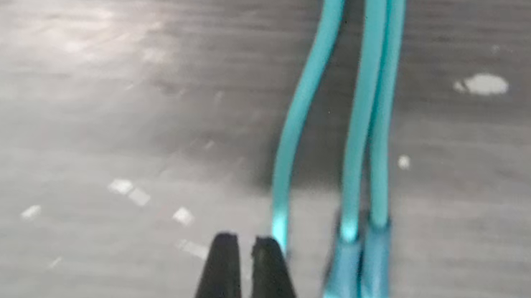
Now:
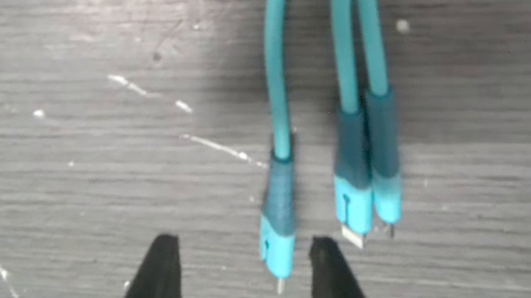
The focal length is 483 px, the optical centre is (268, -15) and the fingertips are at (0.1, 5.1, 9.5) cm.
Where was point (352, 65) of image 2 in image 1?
[357, 197]
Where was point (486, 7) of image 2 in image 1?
[479, 153]
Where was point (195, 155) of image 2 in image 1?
[185, 264]
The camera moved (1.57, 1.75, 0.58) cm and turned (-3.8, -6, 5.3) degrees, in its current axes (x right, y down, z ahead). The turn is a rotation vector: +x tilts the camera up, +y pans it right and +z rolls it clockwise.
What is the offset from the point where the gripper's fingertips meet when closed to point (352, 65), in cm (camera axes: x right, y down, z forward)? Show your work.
In image 1: (357, 197)
Lens distortion: small, but non-square pixels can throw off triangulation
Estimated depth ≈ 9.6 cm
Right of the camera = (x - centre x) · depth / focal length = (352 - 268) · 9.6 / 483 = 1.7 cm
Down from the camera = (y - centre y) · depth / focal length = (65 - (-15)) · 9.6 / 483 = 1.6 cm
From the fingertips = (right, down, depth) - fingertips = (1.7, 1.6, 9.6) - (0.1, 5.1, 9.5) = (1.6, -3.5, 0.1) cm
Is that point where the fingertips would close? no
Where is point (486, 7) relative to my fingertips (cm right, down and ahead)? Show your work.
In image 1: (479, 153)
Lens distortion: small, but non-square pixels can throw off triangulation
Estimated depth ≈ 9.1 cm
Right of the camera = (x - centre x) · depth / focal length = (486 - 268) · 9.1 / 483 = 4.1 cm
Down from the camera = (y - centre y) · depth / focal length = (7 - (-15)) · 9.1 / 483 = 0.4 cm
From the fingertips = (right, down, depth) - fingertips = (4.1, 0.4, 9.1) - (0.1, 5.1, 9.5) = (4.0, -4.7, -0.4) cm
Is that point where the fingertips would close? no
